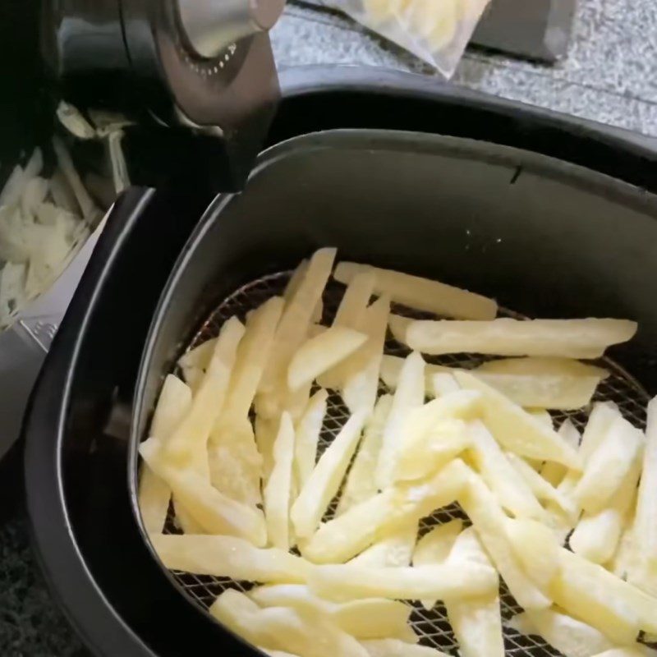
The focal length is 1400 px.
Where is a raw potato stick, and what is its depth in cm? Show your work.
Pixel: (518, 336)
Endpoints: (395, 336), (635, 333)
Size in pixels = √((635 − 395)² + (336 − 333)²) = 240 px
Physical size ≈ 8.3 cm
Distance = focal length × physical size / size in pixels = 1400 × 8.3 / 240 = 48.4 cm
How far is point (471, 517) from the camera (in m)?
0.445
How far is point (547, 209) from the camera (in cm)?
47.3
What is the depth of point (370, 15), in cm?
47.4
